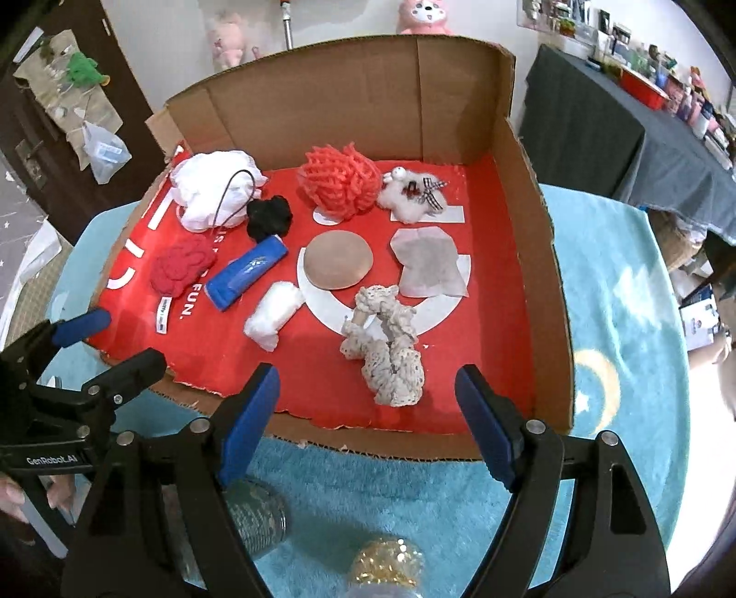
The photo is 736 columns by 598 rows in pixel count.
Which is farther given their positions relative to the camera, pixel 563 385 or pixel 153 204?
pixel 153 204

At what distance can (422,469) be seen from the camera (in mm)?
148

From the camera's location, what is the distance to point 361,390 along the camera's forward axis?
0.174 metres

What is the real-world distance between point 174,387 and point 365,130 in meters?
0.279

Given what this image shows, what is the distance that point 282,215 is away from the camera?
0.766ft

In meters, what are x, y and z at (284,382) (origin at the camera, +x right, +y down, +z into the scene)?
(-0.055, 0.061, 0.182)

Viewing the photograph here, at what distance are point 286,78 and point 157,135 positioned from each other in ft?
0.542

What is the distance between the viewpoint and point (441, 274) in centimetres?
19.7

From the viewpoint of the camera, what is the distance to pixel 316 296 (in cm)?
21.1

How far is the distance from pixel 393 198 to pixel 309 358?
0.151 m

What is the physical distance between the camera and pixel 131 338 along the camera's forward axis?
20.3 cm

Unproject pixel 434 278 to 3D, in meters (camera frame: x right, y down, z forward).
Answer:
(0.049, -0.011, 0.197)

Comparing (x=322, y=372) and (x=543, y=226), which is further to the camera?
(x=322, y=372)

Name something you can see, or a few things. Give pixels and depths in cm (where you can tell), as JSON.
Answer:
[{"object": "cardboard box", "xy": [345, 92], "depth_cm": 21.2}, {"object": "white mesh pouf", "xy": [212, 189]}, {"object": "blue roll", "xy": [249, 272], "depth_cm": 21.3}, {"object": "orange net sponge", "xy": [341, 182]}, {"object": "white cotton roll", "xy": [274, 313], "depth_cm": 18.6}, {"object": "gold-filled jar", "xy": [387, 566]}]

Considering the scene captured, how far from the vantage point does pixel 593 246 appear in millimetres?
204

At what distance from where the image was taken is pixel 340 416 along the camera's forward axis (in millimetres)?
166

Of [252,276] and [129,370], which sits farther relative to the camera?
[252,276]

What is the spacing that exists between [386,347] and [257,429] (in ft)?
0.287
